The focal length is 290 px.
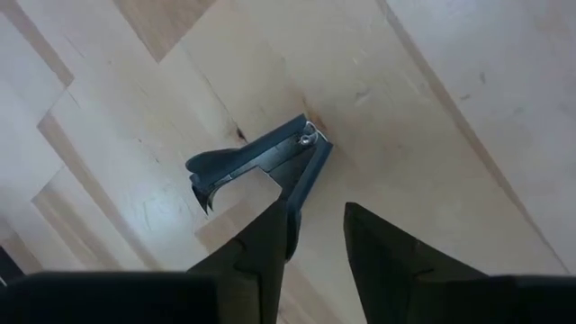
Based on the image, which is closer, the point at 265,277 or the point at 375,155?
the point at 265,277

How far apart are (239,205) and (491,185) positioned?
0.106 m

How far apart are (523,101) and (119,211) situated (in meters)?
0.193

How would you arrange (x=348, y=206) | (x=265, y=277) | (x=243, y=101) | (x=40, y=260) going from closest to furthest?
(x=265, y=277) < (x=348, y=206) < (x=243, y=101) < (x=40, y=260)

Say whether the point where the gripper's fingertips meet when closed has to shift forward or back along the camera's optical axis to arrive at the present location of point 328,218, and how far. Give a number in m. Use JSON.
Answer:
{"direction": "forward", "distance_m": 0.021}

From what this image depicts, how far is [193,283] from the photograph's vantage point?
35 mm

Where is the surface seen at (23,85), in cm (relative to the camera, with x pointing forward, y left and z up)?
(15.8, 14.5, 4.3)

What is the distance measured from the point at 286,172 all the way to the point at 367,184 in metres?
0.035

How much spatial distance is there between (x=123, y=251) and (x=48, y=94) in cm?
9.6

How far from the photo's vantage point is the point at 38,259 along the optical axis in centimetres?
19.4

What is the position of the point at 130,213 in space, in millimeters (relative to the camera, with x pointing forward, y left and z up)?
(161, 89, -28)

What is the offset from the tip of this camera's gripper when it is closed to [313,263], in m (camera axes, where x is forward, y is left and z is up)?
(0.029, -0.001, -0.028)

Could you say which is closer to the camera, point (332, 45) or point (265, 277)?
point (265, 277)

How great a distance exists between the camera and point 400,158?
11.5 cm

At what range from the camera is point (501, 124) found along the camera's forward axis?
0.339ft

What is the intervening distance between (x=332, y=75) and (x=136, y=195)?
12.0 centimetres

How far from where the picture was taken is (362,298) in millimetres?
86

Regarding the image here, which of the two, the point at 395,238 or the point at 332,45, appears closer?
the point at 395,238

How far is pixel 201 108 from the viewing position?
0.437 ft

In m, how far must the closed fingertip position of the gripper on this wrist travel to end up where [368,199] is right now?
0.027

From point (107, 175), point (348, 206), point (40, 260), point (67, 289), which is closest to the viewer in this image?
point (67, 289)

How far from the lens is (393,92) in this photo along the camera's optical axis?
110mm

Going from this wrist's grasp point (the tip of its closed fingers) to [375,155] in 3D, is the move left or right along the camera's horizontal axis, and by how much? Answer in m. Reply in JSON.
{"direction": "right", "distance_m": 0.024}

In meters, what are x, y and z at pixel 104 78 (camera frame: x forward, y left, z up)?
(0.143, 0.091, 0.042)

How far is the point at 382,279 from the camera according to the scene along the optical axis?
0.233 ft

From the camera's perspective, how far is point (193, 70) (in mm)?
129

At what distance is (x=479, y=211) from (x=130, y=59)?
16.5 cm
